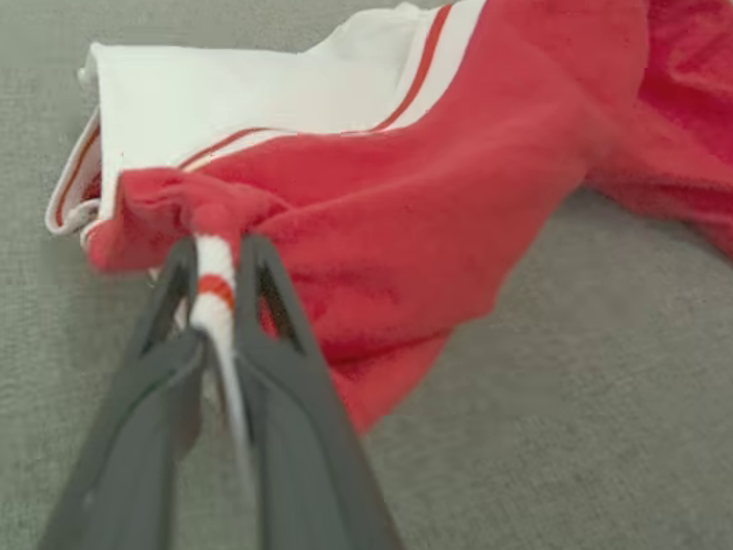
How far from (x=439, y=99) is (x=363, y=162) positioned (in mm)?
36

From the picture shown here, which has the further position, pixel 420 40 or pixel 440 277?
pixel 420 40

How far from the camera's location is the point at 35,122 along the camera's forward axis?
0.23 m

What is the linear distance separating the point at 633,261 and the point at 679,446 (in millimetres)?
68

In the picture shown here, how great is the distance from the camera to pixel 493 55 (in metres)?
0.18

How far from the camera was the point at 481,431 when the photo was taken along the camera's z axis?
0.19m

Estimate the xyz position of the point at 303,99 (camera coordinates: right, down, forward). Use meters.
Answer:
(-0.016, -0.046, 0.174)

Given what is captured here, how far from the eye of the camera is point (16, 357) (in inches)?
6.43

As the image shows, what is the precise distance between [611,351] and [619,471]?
39mm

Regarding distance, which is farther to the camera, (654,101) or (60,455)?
(654,101)

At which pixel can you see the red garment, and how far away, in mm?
[565, 129], 168 mm

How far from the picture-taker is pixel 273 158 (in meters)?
0.14

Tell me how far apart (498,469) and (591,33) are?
0.406 ft

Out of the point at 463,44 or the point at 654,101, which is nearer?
the point at 463,44

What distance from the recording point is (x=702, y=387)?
0.22 meters

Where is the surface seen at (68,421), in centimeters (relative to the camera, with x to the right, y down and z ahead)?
(-7.3, 3.7, 15.7)

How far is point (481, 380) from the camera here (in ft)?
0.65

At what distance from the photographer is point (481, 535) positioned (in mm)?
172
